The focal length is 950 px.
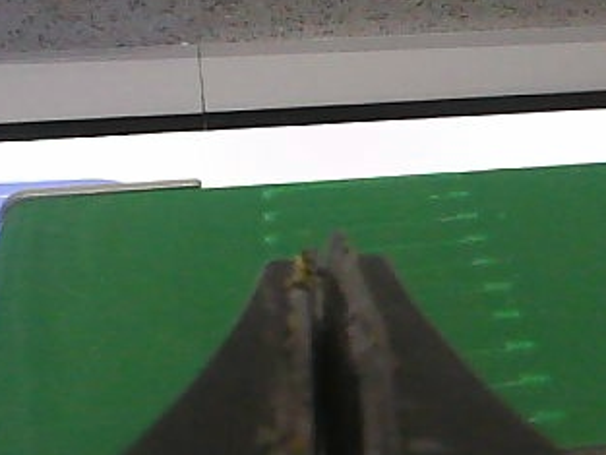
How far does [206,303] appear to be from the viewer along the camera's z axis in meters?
0.325

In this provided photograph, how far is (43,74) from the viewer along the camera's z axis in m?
0.567

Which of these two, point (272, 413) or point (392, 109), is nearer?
point (272, 413)

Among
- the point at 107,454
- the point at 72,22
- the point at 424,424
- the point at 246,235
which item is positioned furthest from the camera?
the point at 72,22

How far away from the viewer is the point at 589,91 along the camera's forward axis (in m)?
0.592

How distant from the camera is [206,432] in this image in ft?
0.265

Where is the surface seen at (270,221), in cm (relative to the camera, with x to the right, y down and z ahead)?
(-1.3, -0.2, 36.4)

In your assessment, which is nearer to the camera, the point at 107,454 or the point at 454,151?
the point at 107,454

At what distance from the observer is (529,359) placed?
29.4cm

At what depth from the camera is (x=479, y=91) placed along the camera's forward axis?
58.7cm

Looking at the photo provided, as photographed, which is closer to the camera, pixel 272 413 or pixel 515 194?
pixel 272 413

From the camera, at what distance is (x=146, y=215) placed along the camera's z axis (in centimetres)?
37.0

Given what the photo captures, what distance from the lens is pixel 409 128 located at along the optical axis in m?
0.565

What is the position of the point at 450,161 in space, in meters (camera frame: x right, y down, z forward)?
(0.082, -0.037, 0.530)

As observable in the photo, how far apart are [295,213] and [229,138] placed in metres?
0.209

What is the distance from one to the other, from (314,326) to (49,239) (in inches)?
10.57

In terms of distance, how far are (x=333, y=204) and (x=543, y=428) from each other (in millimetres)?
131

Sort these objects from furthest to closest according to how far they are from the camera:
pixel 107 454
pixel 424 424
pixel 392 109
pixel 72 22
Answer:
pixel 392 109 > pixel 72 22 > pixel 107 454 > pixel 424 424

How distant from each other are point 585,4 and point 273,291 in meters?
0.485

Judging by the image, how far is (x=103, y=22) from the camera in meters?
0.541

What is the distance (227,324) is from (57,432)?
63 millimetres

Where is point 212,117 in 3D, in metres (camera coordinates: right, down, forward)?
(-0.057, -0.069, 0.590)

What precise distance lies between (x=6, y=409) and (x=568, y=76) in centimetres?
41.4
